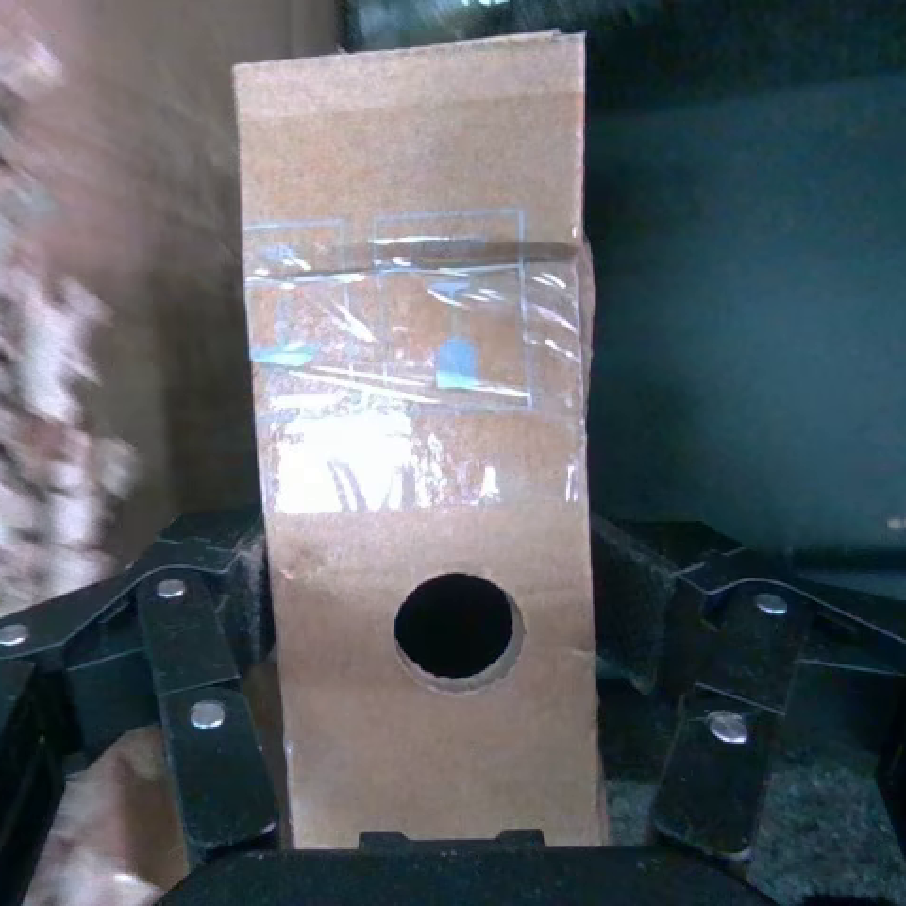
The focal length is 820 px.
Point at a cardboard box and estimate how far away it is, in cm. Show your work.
Location: (423, 474)
Edges: (257, 452), (585, 438)
Size in pixels = √((585 − 257)² + (452 − 438)²) = 328 px
Physical size ≈ 5.4 cm
Distance from the camera = focal length × physical size ÷ size in pixels = 820 × 5.4 ÷ 328 = 13.5 cm
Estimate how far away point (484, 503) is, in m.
0.135
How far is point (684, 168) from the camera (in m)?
0.273
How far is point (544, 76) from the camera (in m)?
0.127
